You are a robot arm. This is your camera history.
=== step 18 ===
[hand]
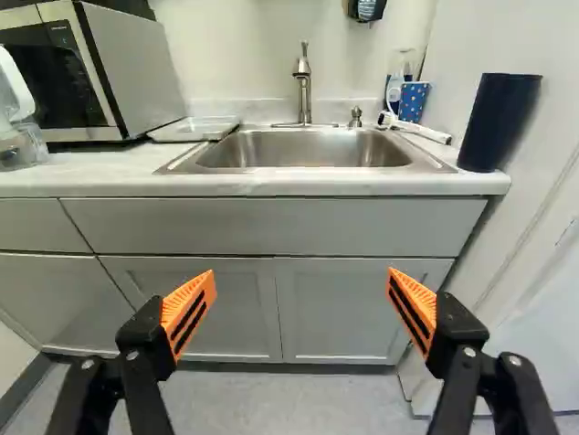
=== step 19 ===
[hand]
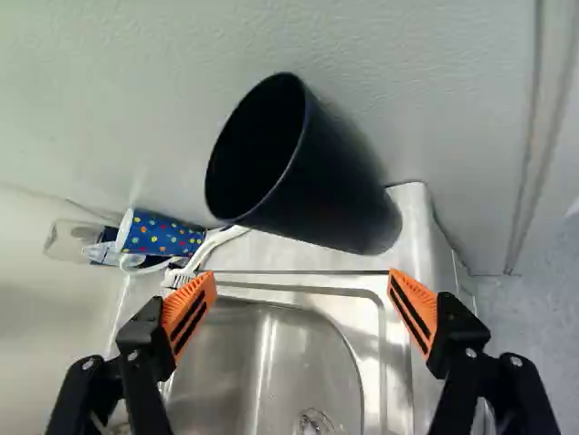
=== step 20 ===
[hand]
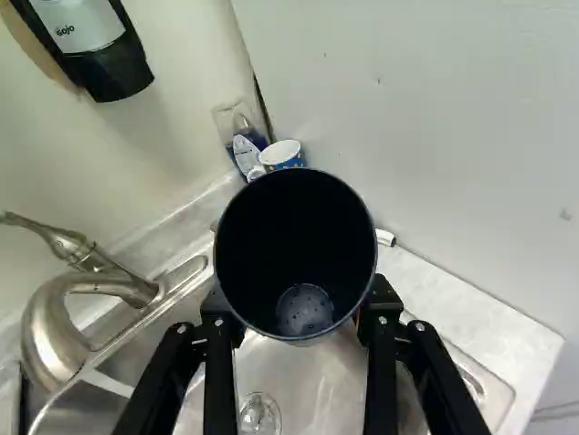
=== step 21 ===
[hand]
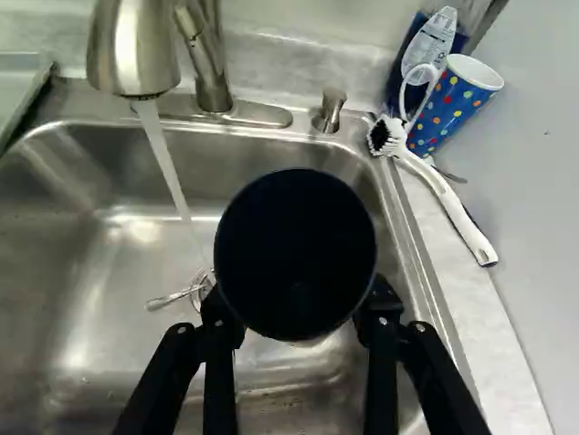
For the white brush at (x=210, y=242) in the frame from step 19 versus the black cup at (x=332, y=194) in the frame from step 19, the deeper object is the white brush.
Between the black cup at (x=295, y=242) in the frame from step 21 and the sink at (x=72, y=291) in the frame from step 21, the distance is 17.5 inches.
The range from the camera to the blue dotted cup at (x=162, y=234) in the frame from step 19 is 17.3 inches.
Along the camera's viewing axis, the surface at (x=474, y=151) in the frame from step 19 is 6.8 inches out.
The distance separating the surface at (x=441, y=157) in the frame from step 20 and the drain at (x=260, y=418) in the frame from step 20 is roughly 22.3 inches.
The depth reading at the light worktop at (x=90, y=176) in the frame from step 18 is 18.8 inches.
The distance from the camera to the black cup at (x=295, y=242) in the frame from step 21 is 6.5 inches.
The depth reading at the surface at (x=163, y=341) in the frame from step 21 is 4.5 inches.
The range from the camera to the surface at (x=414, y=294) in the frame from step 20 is 12.3 inches.
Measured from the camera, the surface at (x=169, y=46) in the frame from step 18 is 32.5 inches away.
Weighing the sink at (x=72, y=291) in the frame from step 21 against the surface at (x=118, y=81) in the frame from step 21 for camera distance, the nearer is the surface at (x=118, y=81) in the frame from step 21.
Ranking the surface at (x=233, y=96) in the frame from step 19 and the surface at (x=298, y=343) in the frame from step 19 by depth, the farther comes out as the surface at (x=298, y=343) in the frame from step 19.
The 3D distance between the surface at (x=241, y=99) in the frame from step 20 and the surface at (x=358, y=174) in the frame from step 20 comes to 12.3 inches.
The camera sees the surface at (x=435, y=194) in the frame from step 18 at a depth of 16.7 inches.
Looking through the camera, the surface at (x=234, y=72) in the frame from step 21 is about 16.0 inches away.
